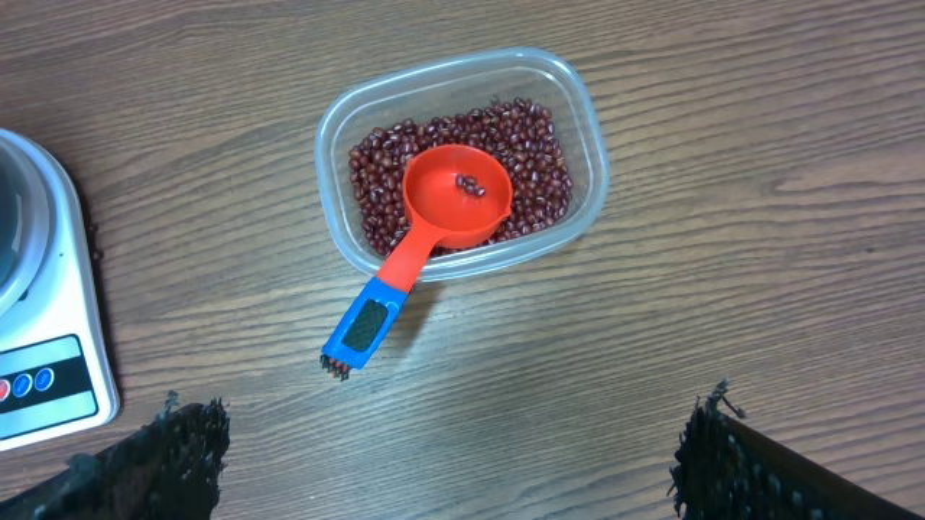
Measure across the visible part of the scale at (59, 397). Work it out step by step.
Physical size ≈ 18.0 cm
Edges: (59, 165), (59, 435)
Apparent size = 435 - 165 = 270 px
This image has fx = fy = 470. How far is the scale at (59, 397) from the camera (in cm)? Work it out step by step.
Distance = focal length × physical size / apparent size = 470 × 18.0 / 270 = 31.3 cm
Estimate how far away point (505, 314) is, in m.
0.323
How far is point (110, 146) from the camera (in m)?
0.338
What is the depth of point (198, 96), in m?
0.342
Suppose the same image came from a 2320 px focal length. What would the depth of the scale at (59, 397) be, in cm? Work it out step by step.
Distance = focal length × physical size / apparent size = 2320 × 18.0 / 270 = 154.7 cm
